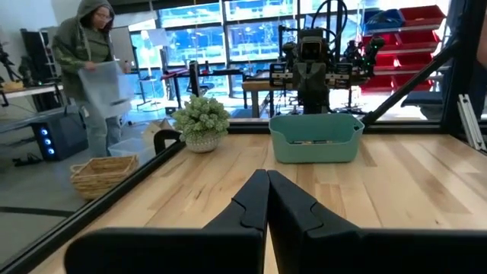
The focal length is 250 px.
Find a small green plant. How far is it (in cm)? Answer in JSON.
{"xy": [202, 120], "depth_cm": 58.2}
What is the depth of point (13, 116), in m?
2.65
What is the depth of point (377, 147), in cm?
52.2
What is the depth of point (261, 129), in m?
0.65
